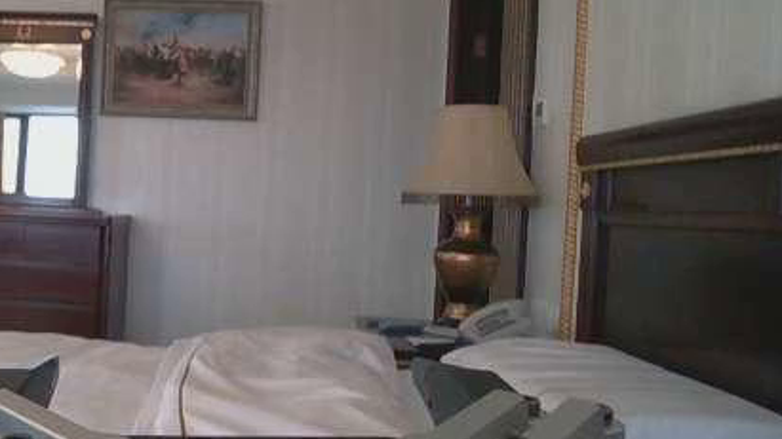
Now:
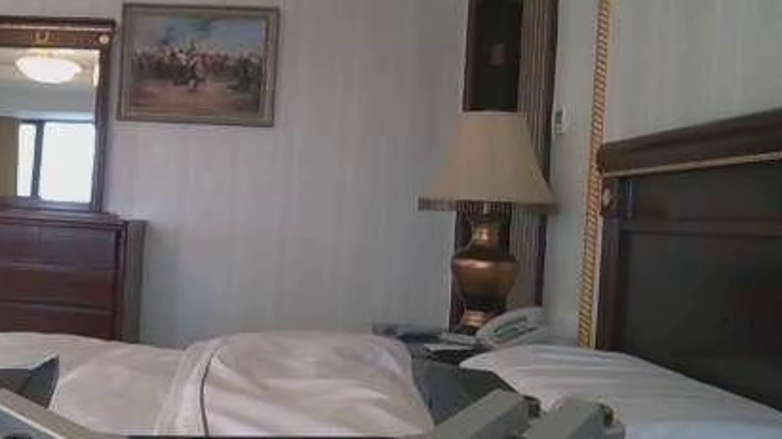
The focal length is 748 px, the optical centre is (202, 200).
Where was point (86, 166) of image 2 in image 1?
[70, 161]
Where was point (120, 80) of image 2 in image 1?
[103, 75]
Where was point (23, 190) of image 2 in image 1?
[8, 187]
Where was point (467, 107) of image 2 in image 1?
[449, 100]
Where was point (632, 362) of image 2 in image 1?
[611, 354]
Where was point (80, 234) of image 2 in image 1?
[65, 231]
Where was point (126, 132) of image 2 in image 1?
[110, 126]
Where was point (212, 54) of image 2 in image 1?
[195, 48]
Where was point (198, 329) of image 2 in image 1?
[183, 326]
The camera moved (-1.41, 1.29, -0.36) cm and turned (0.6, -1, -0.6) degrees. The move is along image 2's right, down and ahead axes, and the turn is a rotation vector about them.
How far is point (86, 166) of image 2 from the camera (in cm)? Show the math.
In image 1: (70, 161)
Lens distortion: small
Without the rotation = (70, 161) rotated by (-0.6, 1, 0.6) degrees = (84, 168)
Parallax in x = 84 - 86 = -2 px, too small to triangulate
Depth ~ 374.5 cm
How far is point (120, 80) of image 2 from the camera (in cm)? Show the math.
In image 1: (103, 75)
Lens distortion: small
Without the rotation = (103, 75) rotated by (-0.6, 1, 0.6) degrees = (118, 82)
Parallax in x = 118 - 120 = -2 px, too small to triangulate
Depth ~ 375.3 cm
